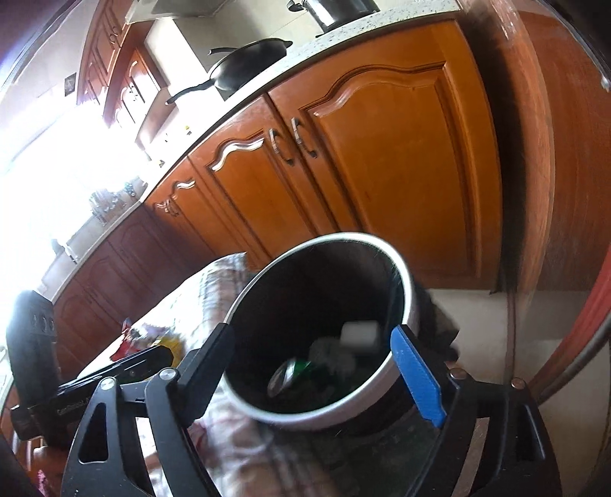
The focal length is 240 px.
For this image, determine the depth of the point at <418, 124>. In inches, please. It's 14.5 in away.
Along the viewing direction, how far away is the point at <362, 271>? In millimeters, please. It's 274 mm away.
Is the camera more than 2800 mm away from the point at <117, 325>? No
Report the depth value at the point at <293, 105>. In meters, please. Approximately 0.455 m.
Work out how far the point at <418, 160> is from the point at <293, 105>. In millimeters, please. The distance is about 307 mm.
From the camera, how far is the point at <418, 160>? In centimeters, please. I'd estimate 42.6 cm.
